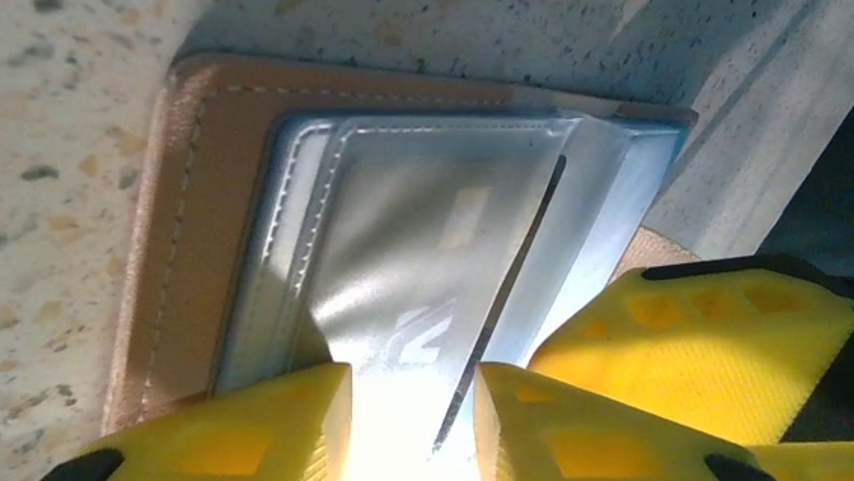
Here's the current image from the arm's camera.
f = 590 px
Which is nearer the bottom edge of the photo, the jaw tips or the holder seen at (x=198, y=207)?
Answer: the jaw tips
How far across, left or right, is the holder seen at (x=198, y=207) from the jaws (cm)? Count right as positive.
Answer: -2.4
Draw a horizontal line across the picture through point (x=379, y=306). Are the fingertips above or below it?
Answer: below
